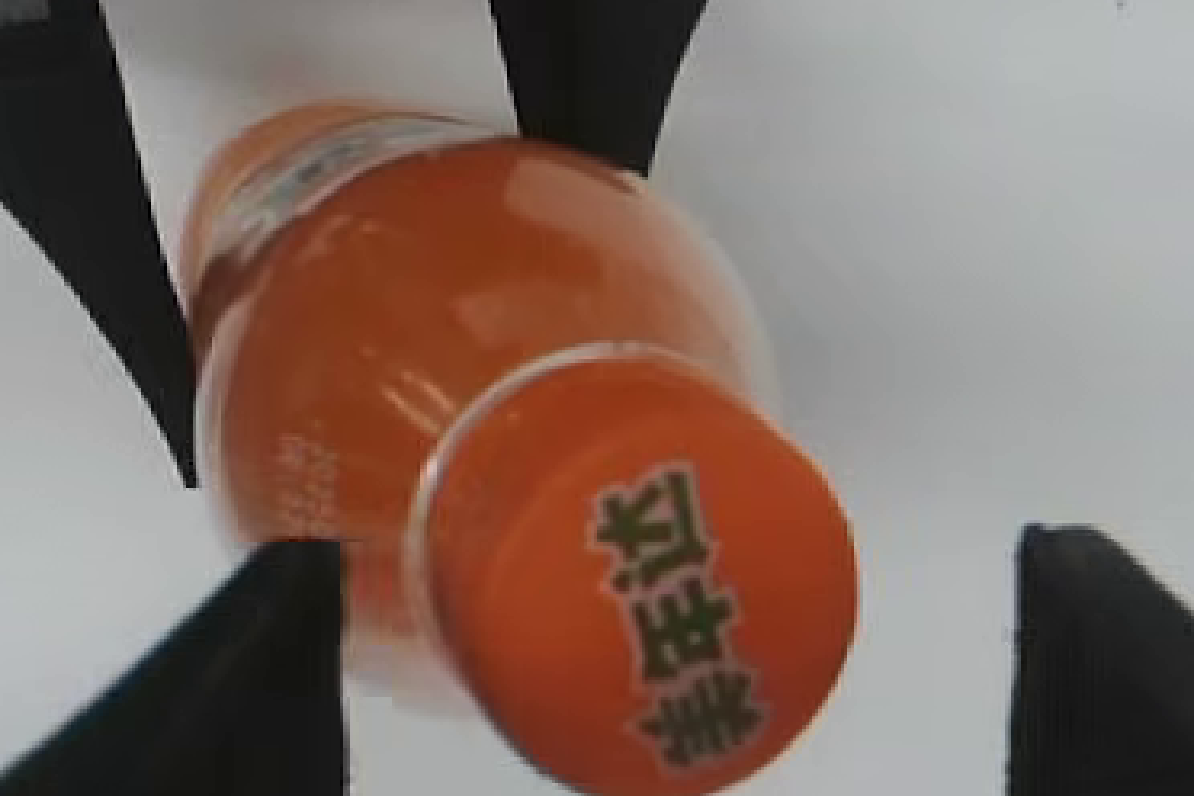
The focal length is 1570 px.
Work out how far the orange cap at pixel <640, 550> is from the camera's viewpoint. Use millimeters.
That's 106 millimeters.
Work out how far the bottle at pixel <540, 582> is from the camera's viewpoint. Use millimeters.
That's 105 millimeters.
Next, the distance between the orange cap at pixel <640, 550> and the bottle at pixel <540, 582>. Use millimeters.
I get 7 millimeters.
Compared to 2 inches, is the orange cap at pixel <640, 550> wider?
No.
